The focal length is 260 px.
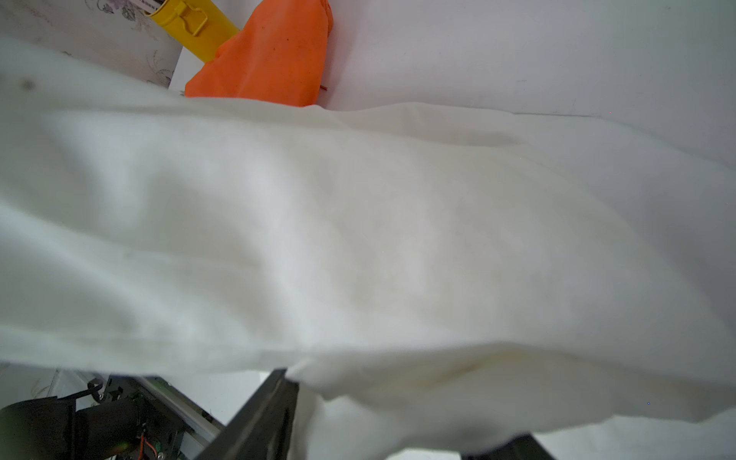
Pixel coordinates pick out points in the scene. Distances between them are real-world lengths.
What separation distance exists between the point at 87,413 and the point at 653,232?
627mm

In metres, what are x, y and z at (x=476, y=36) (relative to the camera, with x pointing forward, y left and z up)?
(0.281, -0.117, 0.196)

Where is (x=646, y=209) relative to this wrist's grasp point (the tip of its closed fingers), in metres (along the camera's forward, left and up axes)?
(0.098, -0.208, 0.064)

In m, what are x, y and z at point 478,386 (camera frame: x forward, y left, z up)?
(0.079, -0.034, -0.045)

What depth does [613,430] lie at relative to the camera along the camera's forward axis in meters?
0.178

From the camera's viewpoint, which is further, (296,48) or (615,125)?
(296,48)

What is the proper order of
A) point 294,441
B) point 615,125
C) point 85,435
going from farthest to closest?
point 85,435 > point 615,125 > point 294,441

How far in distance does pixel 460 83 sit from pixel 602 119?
0.129 m

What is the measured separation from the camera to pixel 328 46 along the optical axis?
373mm

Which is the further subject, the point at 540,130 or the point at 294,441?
the point at 540,130

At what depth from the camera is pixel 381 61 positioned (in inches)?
12.88

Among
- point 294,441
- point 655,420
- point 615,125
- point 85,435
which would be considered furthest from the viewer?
point 85,435

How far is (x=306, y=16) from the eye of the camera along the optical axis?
0.340 metres

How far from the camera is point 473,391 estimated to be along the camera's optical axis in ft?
0.253

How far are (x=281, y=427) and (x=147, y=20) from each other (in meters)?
0.853

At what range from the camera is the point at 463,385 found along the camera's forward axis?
0.267ft

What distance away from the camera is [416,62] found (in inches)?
12.01

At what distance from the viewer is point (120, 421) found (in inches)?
13.36

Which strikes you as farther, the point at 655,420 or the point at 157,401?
the point at 157,401

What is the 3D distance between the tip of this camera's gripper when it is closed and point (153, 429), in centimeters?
42.2

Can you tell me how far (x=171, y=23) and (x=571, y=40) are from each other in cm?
56.9

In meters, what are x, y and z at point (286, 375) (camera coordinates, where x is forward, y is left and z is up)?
(0.085, 0.027, -0.045)

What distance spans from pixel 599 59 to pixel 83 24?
0.838 m

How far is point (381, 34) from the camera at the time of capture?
1.103 feet

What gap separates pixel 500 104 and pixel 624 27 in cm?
11.1

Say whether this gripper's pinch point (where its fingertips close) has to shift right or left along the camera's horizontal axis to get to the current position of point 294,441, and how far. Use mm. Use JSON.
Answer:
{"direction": "left", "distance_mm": 24}

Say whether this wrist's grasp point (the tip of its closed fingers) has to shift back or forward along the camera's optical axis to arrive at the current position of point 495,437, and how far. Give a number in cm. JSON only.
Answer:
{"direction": "back", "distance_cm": 3.2}
